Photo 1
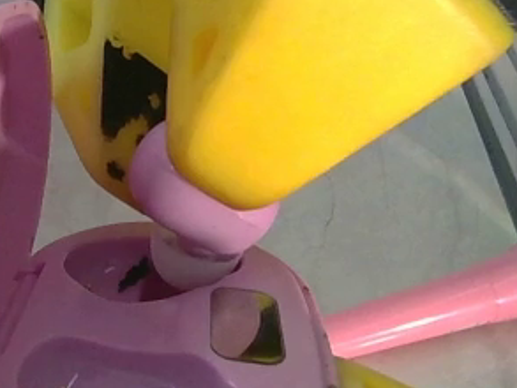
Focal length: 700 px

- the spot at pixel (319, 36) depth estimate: 7.4 cm
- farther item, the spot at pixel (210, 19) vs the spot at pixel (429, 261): the spot at pixel (429, 261)
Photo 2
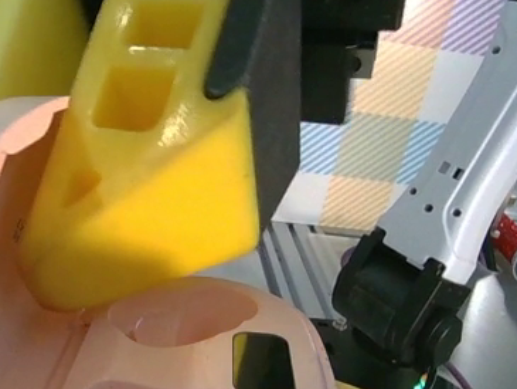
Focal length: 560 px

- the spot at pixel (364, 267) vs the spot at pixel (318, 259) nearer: the spot at pixel (364, 267)
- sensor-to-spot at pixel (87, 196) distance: 6.9 cm
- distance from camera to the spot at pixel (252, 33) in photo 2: 7.4 cm
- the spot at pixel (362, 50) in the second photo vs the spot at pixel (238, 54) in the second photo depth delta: 6.2 cm
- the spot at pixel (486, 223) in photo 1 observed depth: 47.4 cm
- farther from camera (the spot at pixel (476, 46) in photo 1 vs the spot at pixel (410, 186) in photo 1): the spot at pixel (410, 186) in photo 1
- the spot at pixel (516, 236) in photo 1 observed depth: 46.5 cm
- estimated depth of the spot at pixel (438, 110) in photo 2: 73.6 cm
